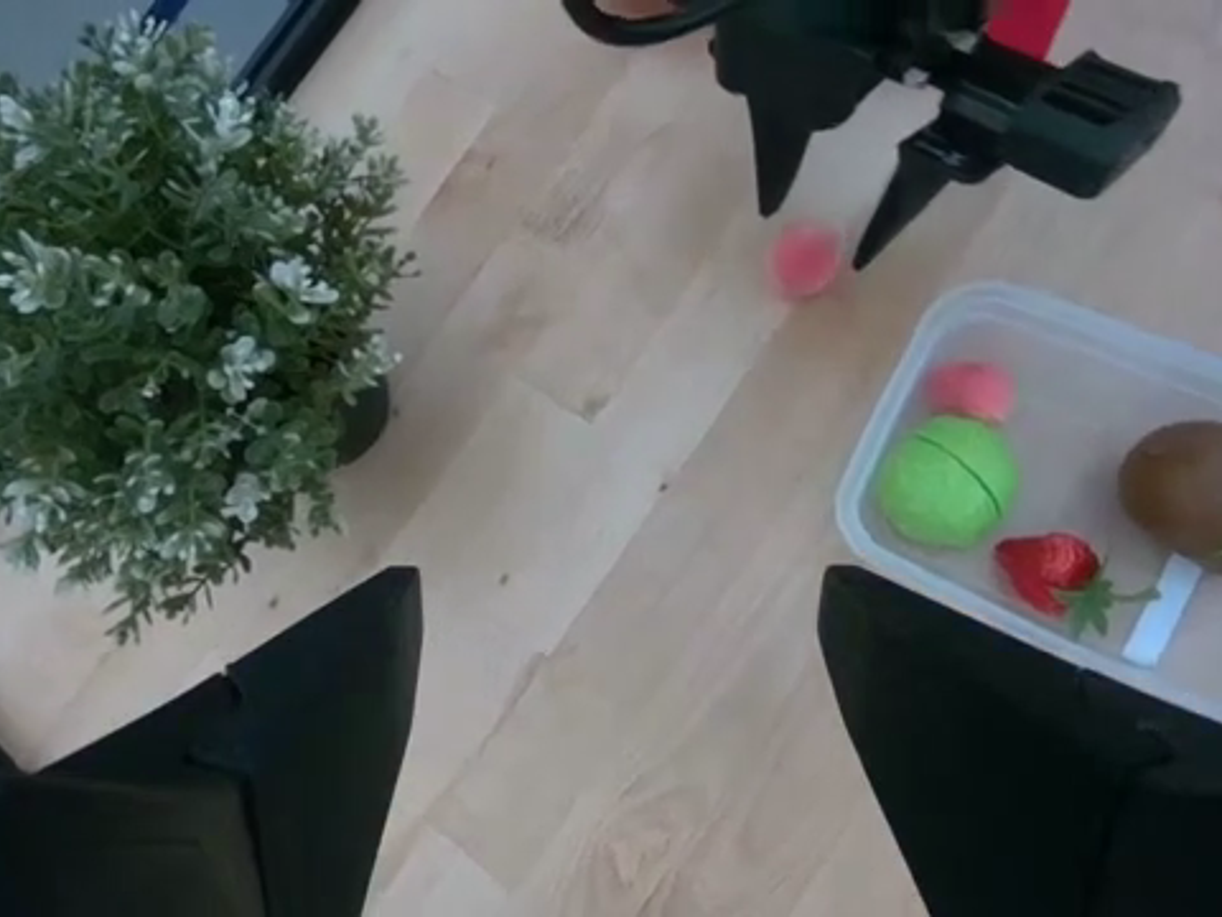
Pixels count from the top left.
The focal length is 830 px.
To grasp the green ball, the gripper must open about 2.1 in.
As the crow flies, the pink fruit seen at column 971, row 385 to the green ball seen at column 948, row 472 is 1.8 in.
